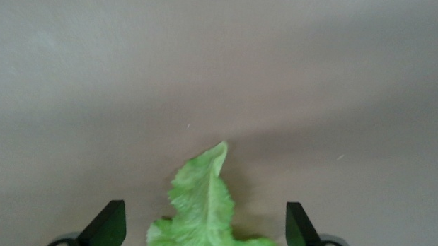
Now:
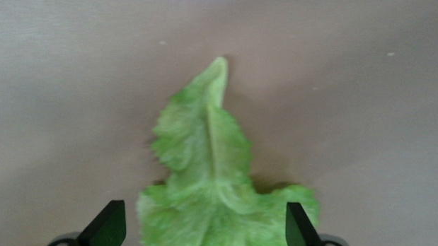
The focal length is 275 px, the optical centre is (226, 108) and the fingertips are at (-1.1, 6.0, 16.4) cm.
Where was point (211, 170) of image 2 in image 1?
[205, 216]
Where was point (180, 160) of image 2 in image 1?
[185, 205]
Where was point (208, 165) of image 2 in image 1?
[203, 213]
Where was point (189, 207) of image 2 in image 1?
[184, 240]
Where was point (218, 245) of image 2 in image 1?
out of view
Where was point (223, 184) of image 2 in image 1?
[211, 228]
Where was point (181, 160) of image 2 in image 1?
[185, 205]
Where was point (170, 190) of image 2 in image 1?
[174, 225]
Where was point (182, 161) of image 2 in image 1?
[186, 206]
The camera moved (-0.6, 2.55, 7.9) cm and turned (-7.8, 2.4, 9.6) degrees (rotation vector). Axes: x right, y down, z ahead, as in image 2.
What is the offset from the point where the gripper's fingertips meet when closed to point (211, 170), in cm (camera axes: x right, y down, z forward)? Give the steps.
In image 1: (205, 216)
Lens distortion: small
With the camera's turn undone = (205, 216) rotated by (7.8, -2.4, -9.6) degrees = (209, 178)
Disparity in y = 178 - 170 = 8 px, too small to triangulate
Depth by eye ≈ 16.4 cm
Right of the camera = (x - centre x) · depth / focal length = (211 - 226) · 16.4 / 275 = -0.9 cm
Down from the camera = (y - centre y) · depth / focal length = (170 - 108) · 16.4 / 275 = 3.7 cm
From the fingertips = (right, down, depth) - fingertips = (-0.9, 3.7, 16.4) - (-1.1, 6.0, 16.4) = (0.2, -2.3, 0.0) cm
Would closing now pinch that exact spot? no
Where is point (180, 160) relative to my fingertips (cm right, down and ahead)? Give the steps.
In image 1: (185, 205)
Lens distortion: small, but the shift is too small to rely on once the turn is undone
Depth by eye ≈ 16.5 cm
Right of the camera = (x - centre x) · depth / focal length = (180 - 226) · 16.5 / 275 = -2.8 cm
Down from the camera = (y - centre y) · depth / focal length = (160 - 108) · 16.5 / 275 = 3.1 cm
From the fingertips = (right, down, depth) - fingertips = (-2.8, 3.1, 16.5) - (-1.1, 6.0, 16.4) = (-1.7, -2.9, 0.1) cm
Would closing now pinch that exact spot? no
